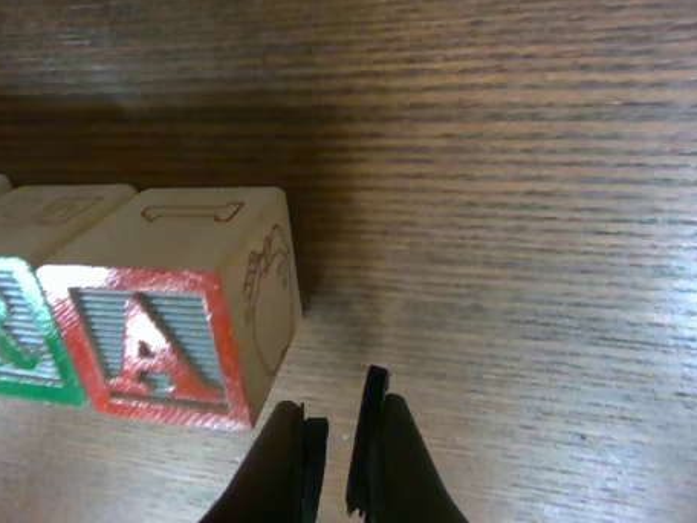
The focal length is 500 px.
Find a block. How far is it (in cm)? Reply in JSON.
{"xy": [170, 285], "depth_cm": 6.7}
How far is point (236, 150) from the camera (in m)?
0.089
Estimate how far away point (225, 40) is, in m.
0.081
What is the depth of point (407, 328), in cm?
9.8
